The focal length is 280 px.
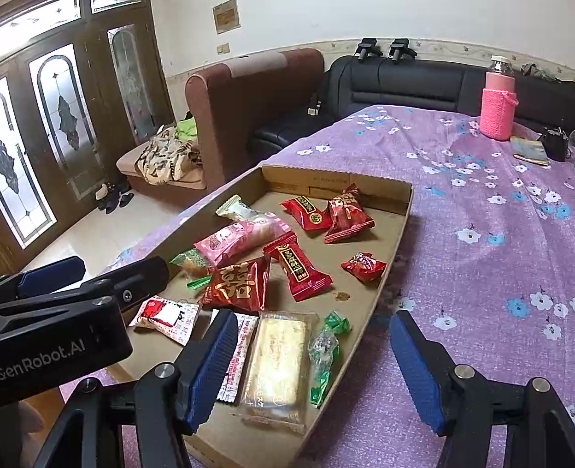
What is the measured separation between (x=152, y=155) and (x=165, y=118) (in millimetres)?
1358

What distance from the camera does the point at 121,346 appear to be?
7.3 centimetres

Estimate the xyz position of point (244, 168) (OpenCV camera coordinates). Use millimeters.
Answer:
(-243, -364, 1539)

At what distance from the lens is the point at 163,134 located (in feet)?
7.71

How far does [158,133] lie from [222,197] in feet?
8.66

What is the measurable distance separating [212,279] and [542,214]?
1.300 feet

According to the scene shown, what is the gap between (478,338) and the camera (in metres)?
0.17

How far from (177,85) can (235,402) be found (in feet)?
11.17

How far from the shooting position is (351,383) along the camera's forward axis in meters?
0.17

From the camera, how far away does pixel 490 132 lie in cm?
46.3

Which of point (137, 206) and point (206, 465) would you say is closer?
point (206, 465)

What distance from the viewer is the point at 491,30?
3.138ft

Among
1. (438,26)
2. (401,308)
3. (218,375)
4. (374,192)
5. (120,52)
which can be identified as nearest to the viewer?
(218,375)

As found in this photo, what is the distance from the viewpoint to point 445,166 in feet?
1.27

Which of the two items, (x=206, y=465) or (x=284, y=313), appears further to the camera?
(x=284, y=313)

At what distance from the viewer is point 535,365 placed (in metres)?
0.13

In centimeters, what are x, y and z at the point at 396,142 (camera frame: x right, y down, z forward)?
(19.4, -16.8, 46.9)

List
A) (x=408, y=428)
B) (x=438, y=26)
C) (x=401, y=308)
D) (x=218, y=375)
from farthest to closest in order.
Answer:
(x=438, y=26), (x=401, y=308), (x=408, y=428), (x=218, y=375)

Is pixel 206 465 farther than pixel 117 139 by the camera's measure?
No

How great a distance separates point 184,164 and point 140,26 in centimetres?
227.4

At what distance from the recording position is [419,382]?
75mm

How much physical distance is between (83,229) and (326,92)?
2471mm

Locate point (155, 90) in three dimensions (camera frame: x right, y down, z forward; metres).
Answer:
(-1.570, -1.665, 2.751)
